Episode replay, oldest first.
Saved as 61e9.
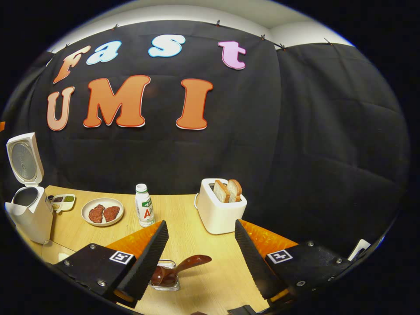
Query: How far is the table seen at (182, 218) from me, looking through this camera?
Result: Around 20.4 inches.
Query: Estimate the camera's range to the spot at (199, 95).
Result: Around 25.3 inches.
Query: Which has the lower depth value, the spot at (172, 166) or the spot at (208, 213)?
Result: The spot at (208, 213).
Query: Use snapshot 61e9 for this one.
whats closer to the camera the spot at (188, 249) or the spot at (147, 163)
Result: The spot at (188, 249).
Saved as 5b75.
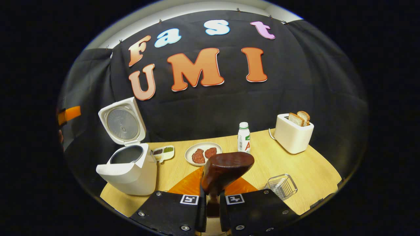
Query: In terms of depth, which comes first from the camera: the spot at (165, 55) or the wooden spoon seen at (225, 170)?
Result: The wooden spoon seen at (225, 170).
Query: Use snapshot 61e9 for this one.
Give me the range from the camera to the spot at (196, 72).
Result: Around 23.7 inches.
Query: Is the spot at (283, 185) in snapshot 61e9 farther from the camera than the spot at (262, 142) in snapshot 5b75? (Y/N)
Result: Y.
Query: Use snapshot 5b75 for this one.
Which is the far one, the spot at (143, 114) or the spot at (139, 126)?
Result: The spot at (143, 114).
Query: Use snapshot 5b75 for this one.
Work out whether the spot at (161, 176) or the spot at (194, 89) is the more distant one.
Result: The spot at (194, 89).
